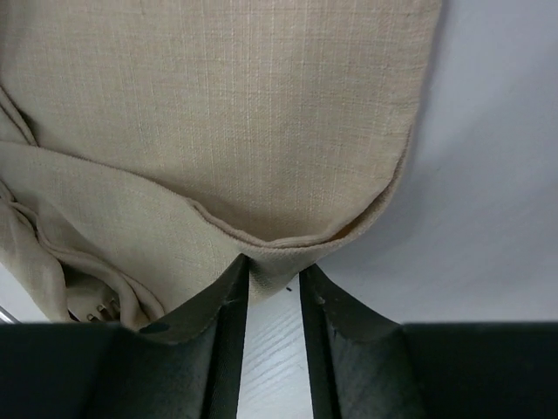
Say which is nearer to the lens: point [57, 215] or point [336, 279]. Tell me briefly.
Point [336, 279], it seems.

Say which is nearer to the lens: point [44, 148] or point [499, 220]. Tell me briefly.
Point [499, 220], it seems.

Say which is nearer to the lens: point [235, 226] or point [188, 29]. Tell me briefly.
Point [188, 29], it seems.

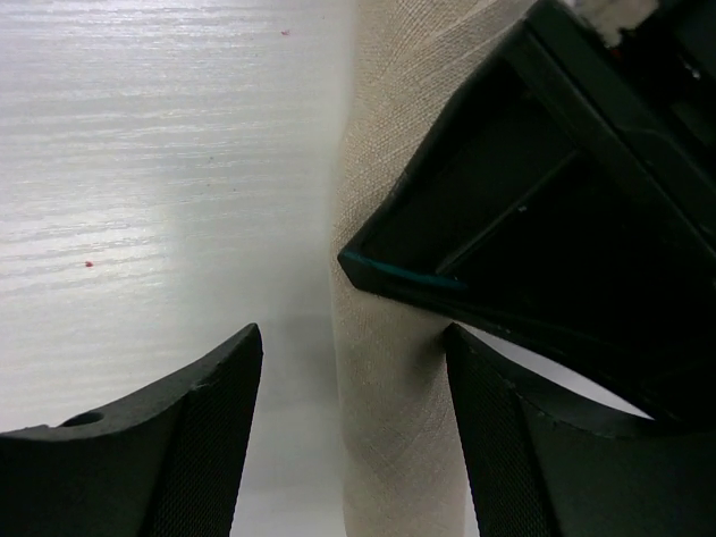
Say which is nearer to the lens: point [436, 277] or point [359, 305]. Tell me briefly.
Point [436, 277], it seems.

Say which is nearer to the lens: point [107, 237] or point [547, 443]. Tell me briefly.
Point [547, 443], it seems.

